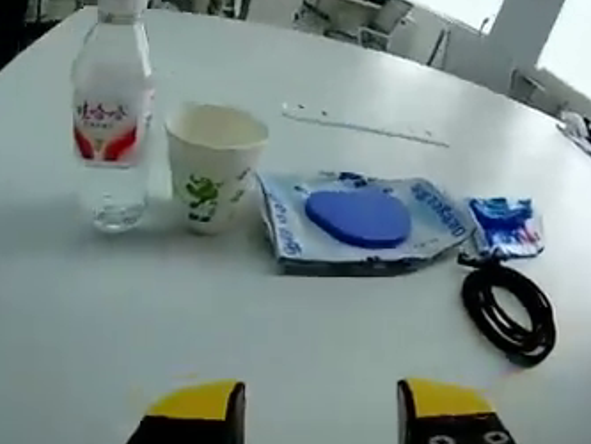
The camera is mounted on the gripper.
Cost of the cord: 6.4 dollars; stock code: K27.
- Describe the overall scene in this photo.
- A white tabletop holds a clear plastic bottle, a paper cup, a blue-and-white packet with a blue rounded object on it, a smaller packet and a coiled black cord. Two yellow-and-black gripper tips show at the bottom edge. The background looks like a bright indoor room with some furniture.
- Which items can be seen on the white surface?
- There is a bottle, a paper cup, a large packet with a blue rounded object on top, a small packet, a coiled black cord and a thin clear strip.
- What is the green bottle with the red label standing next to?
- The bottle is clear rather than green, and it stands next to a paper cup.
- Depth check: which is nearer the camera, the blue disc located at column 361, row 221 or the paper cup located at column 213, row 166? Answer in JSON.
- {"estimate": "paper cup"}
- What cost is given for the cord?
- The cord's cost is given as 6.4 dollars.
